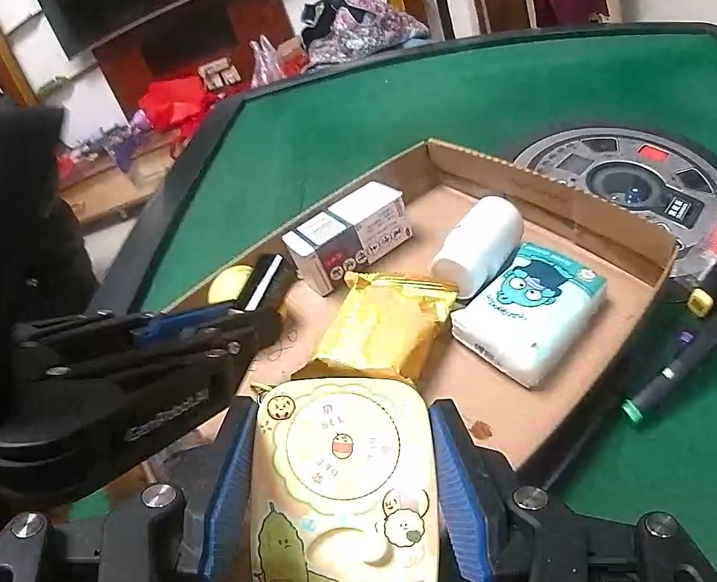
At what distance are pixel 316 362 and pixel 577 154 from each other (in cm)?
27.9

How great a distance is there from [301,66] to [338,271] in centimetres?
183.6

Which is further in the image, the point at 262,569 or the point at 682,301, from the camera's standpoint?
the point at 682,301

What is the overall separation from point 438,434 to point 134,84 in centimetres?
255.5

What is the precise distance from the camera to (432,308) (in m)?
0.235

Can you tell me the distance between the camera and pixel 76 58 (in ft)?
6.193

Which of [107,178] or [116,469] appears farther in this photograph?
[107,178]

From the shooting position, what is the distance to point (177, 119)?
194.9 cm

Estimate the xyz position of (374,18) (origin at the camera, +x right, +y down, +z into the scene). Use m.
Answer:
(0.076, -1.091, 1.595)

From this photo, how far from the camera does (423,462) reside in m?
0.104

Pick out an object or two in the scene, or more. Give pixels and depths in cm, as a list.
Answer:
- yellow cartoon packet (343, 489): 9.9 cm

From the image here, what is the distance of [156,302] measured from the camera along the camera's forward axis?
13.62 inches

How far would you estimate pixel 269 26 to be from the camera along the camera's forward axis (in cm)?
192.0

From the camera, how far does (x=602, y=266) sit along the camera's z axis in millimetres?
248

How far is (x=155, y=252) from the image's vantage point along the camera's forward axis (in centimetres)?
38.8

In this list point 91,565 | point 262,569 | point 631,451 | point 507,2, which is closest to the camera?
point 91,565

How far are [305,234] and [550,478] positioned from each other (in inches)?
7.89

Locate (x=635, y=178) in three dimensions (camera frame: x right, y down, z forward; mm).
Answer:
(217, -87, 300)
